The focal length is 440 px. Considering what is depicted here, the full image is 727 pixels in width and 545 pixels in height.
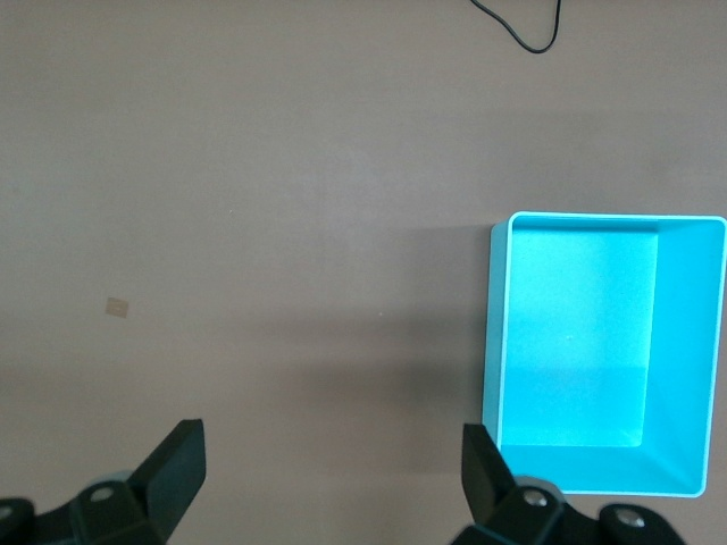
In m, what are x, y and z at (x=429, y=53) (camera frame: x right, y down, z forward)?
(0.083, -0.287, 0.568)

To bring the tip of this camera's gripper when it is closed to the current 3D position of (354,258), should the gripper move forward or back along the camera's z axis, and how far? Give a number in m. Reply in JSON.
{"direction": "forward", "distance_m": 0.420}

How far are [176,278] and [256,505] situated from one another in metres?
0.331

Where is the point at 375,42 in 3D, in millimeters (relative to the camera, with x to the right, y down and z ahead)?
(12, -301, 568)

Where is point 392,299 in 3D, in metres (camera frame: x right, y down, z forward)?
(0.035, 0.033, 0.587)

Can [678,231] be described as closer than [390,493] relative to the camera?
Yes

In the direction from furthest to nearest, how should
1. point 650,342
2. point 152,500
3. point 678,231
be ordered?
point 650,342 → point 678,231 → point 152,500

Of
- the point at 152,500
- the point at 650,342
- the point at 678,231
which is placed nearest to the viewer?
the point at 152,500

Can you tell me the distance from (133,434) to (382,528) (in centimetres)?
36.7

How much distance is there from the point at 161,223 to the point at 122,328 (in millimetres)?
154

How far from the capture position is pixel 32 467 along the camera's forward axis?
60.3 cm

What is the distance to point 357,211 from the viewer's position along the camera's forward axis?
1.905ft

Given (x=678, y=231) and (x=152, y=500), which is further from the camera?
(x=678, y=231)

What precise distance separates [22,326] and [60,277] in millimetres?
87

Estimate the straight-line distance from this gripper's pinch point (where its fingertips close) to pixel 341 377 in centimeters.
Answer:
43.7

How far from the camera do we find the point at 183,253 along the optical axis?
58.5 cm

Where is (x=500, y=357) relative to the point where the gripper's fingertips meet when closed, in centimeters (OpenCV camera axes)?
(16.2, 3.4, 33.2)

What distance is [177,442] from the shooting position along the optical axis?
0.430ft

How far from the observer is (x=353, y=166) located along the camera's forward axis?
57.7 cm

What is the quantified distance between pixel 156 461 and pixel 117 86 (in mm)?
604

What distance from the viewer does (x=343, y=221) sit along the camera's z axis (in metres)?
0.582

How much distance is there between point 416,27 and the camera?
56.6cm

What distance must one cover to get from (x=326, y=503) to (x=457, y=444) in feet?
0.649

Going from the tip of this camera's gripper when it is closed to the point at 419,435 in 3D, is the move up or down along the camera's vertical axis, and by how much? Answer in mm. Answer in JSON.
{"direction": "down", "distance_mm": 160}

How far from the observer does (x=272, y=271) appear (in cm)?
58.6

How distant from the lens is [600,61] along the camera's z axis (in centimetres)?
56.8
